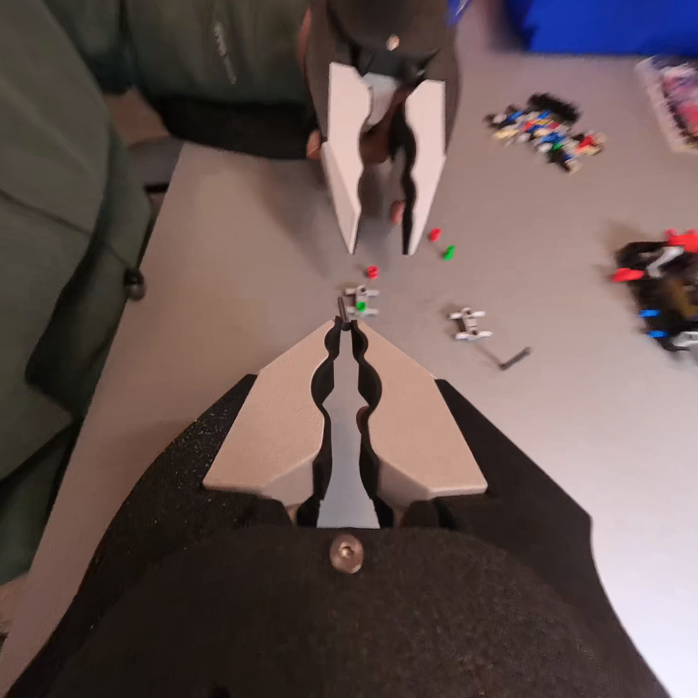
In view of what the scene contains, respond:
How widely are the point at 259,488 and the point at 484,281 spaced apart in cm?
22.3

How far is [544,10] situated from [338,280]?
1.326ft

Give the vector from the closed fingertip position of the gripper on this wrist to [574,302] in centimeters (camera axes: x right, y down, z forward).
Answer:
(17.0, -2.1, 6.8)

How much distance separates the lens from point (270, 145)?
278 millimetres

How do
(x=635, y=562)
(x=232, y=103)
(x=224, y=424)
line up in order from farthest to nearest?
(x=232, y=103) → (x=635, y=562) → (x=224, y=424)

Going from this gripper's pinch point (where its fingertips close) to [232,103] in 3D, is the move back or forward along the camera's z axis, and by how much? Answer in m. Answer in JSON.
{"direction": "forward", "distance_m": 0.141}

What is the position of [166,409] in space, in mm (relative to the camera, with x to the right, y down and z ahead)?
(-119, 39, 190)

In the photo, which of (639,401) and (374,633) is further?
(639,401)

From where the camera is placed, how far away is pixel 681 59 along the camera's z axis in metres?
0.355

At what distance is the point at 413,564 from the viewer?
48 mm

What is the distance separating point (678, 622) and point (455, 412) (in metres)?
0.190

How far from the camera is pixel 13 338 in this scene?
0.467ft

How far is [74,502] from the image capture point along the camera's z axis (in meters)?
0.169

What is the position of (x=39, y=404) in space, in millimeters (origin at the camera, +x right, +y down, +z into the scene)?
(-167, 30, 158)

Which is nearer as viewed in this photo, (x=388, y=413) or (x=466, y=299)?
(x=388, y=413)

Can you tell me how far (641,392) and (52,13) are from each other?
51.7 cm

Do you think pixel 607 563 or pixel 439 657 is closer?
pixel 439 657

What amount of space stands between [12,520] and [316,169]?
347mm

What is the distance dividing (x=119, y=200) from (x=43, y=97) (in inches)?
2.55

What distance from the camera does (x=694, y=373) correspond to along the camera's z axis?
19.8cm

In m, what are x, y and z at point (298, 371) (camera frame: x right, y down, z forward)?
(-0.017, 0.007, 0.098)

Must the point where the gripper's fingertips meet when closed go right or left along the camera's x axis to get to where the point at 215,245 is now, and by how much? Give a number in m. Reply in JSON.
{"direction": "left", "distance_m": 0.111}

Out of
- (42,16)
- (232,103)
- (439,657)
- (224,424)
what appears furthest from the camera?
(232,103)

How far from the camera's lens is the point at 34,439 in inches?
6.15

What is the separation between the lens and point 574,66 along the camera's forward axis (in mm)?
351

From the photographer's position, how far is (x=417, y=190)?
188 mm

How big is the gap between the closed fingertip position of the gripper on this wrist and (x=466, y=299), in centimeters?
11.6
